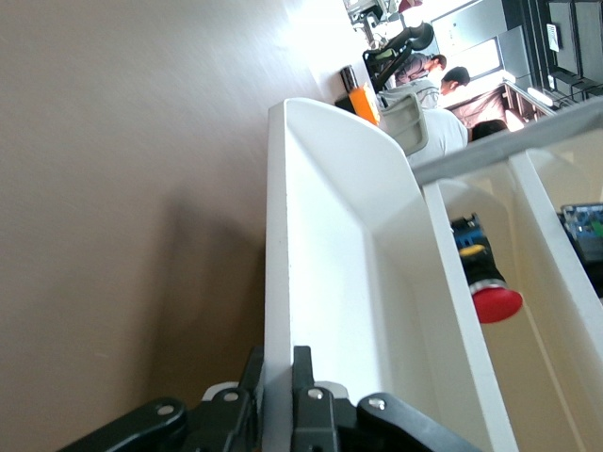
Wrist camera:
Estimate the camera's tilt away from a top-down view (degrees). 67 deg
